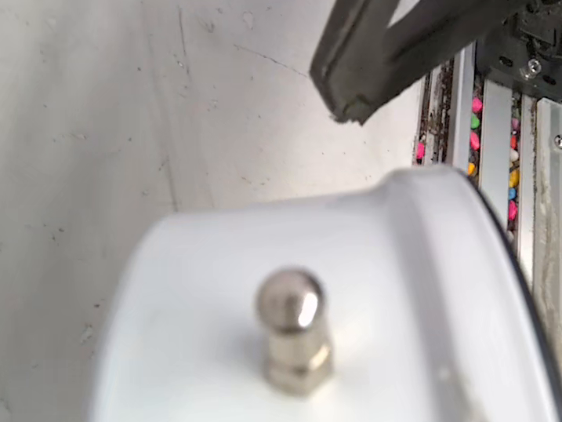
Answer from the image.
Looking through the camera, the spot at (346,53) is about 0.106 metres away.
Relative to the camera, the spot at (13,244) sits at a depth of 0.241 metres.
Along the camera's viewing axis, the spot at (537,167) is 0.327 metres out.
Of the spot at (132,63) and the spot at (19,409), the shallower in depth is the spot at (19,409).
